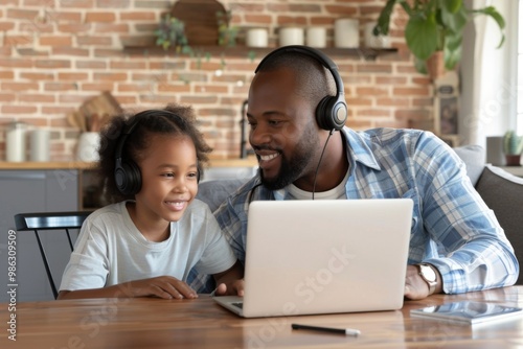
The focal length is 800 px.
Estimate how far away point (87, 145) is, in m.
4.83
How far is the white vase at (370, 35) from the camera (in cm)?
532.0
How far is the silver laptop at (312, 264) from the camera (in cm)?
128.3
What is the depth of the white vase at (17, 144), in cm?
477.3
